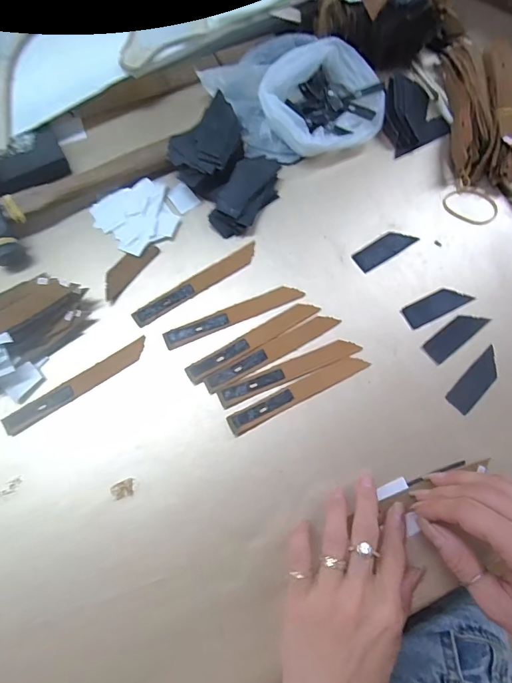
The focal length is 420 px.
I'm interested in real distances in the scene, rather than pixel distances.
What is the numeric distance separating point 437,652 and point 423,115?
499 mm

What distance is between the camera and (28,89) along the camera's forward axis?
39.3 cm

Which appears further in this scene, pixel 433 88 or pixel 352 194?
pixel 433 88

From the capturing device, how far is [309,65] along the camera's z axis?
0.415 meters

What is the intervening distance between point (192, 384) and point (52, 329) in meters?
0.122

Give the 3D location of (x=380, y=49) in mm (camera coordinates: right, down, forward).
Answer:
(127, -299, 434)

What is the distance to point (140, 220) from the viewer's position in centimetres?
38.8

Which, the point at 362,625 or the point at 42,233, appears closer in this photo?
the point at 362,625

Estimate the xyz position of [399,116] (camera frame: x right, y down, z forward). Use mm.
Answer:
(141, -221, 416)

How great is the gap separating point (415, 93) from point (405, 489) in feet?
1.289

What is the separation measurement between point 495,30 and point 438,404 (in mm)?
406

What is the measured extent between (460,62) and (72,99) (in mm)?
381

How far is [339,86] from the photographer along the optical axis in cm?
43.9

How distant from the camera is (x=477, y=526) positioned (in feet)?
0.870

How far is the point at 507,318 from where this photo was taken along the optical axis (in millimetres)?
375

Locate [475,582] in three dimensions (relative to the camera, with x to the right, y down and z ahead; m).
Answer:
(0.140, 0.153, 0.270)

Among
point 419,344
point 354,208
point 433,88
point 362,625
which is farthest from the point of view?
point 433,88

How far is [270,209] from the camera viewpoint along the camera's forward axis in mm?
403

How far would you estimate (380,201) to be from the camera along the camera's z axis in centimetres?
41.3

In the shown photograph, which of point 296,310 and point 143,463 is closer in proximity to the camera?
point 143,463

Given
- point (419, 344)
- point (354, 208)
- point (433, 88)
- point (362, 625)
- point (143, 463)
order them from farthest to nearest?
point (433, 88), point (354, 208), point (419, 344), point (143, 463), point (362, 625)

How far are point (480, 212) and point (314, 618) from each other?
37.9 cm

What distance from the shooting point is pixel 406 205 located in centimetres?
41.2
